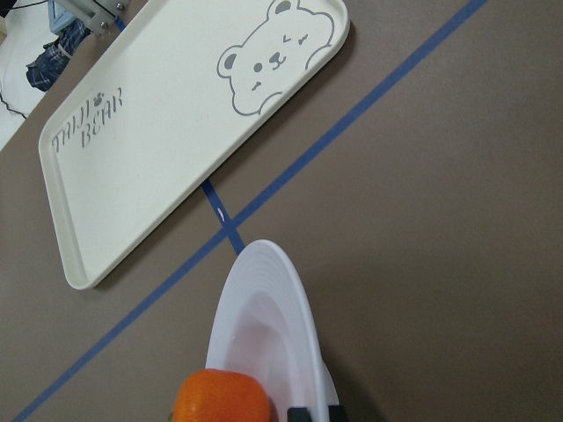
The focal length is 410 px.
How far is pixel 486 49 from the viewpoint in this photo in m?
0.271

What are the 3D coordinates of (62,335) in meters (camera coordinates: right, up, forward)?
(-0.228, -0.131, 0.422)

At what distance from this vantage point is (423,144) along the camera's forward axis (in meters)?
0.277

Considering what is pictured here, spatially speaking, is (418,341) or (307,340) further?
(418,341)

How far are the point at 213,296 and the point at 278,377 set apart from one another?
0.124 meters

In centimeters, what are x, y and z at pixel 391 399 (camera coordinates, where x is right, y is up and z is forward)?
(6.6, -11.4, 24.5)

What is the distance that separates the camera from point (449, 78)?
27.9 centimetres

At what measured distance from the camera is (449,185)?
0.261 metres

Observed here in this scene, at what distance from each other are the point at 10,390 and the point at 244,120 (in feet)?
1.288

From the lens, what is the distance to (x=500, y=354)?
0.732 ft

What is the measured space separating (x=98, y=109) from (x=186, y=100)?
0.156 m

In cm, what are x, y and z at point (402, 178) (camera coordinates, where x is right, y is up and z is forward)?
(8.2, 2.1, 27.8)

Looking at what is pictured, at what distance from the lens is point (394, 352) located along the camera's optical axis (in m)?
0.251

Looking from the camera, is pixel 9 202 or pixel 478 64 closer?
pixel 478 64

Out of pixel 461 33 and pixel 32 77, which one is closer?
pixel 461 33

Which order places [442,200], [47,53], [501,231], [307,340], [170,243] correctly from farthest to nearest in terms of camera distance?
[47,53], [170,243], [442,200], [501,231], [307,340]

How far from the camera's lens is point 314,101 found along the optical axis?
1.095 ft

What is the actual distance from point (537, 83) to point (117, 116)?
16.42 inches

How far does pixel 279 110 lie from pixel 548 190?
0.209 meters

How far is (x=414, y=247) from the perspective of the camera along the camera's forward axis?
0.859 ft

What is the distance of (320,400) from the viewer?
0.134 meters

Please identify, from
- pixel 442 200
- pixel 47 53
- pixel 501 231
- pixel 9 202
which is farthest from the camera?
pixel 47 53

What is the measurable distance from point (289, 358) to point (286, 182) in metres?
0.148
